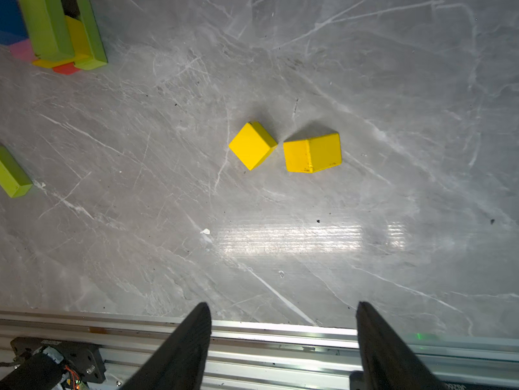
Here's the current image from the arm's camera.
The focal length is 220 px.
**Question:** How far ahead of your fingertips is the yellow wooden cube, counting only the way the gripper faces?
**Answer:** 13.2 centimetres

**Question:** Tell me how far the end effector's fingertips are from the yellow wooden triangular prism.
**Answer:** 12.9 centimetres

**Question:** Need to align with the yellow wooden cube: what's my horizontal and vertical correction?
**Answer:** 2.6 centimetres left, 3.2 centimetres up

